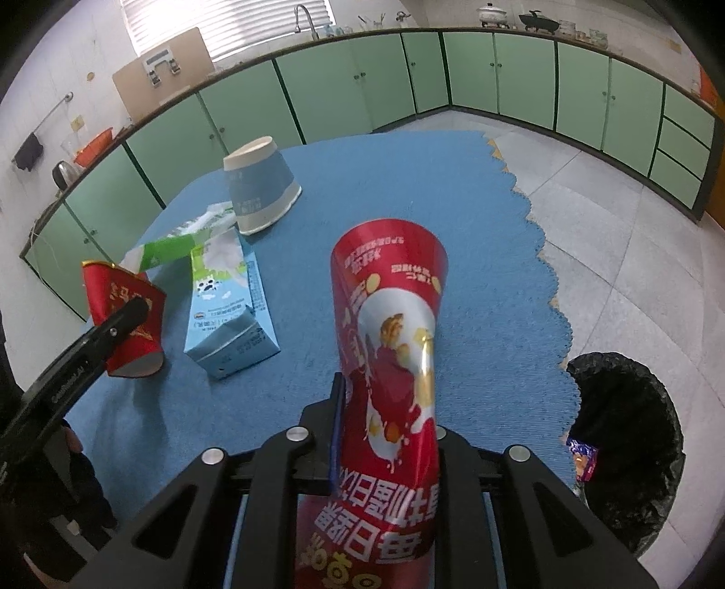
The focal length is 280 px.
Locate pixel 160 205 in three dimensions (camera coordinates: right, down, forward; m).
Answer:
(-1.078, -0.546, 1.112)

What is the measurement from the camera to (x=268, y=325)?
174mm

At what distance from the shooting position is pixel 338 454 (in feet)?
0.25

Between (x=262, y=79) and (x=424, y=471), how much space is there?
166.9cm

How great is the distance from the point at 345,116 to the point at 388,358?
1824 millimetres

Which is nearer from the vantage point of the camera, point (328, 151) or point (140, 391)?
point (140, 391)

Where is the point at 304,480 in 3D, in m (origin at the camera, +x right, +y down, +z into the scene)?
(-0.016, 0.047, 0.064)

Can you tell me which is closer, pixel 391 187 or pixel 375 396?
pixel 375 396

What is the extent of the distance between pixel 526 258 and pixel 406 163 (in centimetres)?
17.5

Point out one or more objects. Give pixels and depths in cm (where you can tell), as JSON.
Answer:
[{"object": "black-lined bin", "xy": [634, 452]}, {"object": "crushed red snack tube", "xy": [389, 326], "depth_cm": 8.2}, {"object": "upturned paper cup", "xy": [261, 186], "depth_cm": 21.9}, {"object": "milk carton", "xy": [230, 308]}]

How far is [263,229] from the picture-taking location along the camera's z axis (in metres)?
0.25

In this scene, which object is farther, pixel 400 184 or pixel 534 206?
pixel 534 206

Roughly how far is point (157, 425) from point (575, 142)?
7.310 feet

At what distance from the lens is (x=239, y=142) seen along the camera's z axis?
119.5cm

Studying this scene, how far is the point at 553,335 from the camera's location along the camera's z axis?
12.2 cm

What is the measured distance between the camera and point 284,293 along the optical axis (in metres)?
0.19

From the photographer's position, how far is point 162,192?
1081mm

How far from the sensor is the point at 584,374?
0.941 ft
